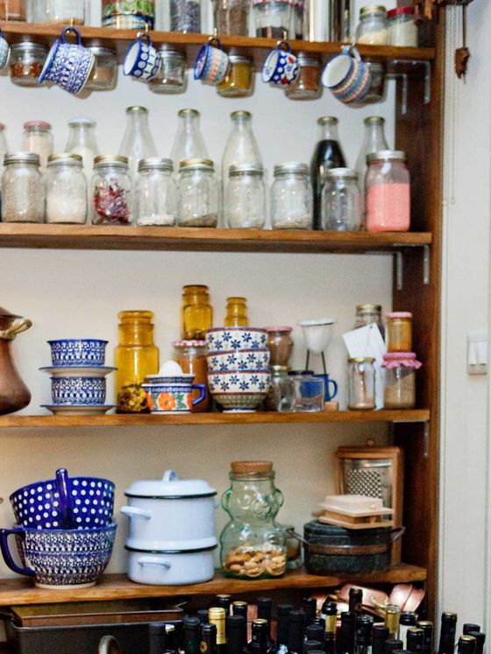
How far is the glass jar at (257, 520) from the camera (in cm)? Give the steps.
Edge pixels: (253, 461), (253, 579)
Actual size ≈ 30.1 cm
Size in pixels = 579 - 461 = 118 px
Focal length ≈ 1080 px
Depth = focal length × actual size / size in pixels = 1080 × 30.1 / 118 = 275.5 cm
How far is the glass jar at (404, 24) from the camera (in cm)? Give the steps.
Edge pixels: (403, 6), (403, 47)
Actual size ≈ 10.2 cm
Size in pixels = 47 - 6 = 41 px
Depth = focal length × actual size / size in pixels = 1080 × 10.2 / 41 = 268.7 cm
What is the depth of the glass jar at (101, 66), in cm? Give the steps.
Edge pixels: (96, 40), (94, 91)
Actual size ≈ 12.2 cm
Size in pixels = √((96 - 94)² + (91 - 40)²) = 51 px
Depth = focal length × actual size / size in pixels = 1080 × 12.2 / 51 = 258.4 cm
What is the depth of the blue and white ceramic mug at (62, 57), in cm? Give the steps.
Edge pixels: (76, 27), (53, 85)
Actual size ≈ 13.8 cm
Size in pixels = √((76 - 53)² + (85 - 27)²) = 62 px
Depth = focal length × actual size / size in pixels = 1080 × 13.8 / 62 = 240.4 cm
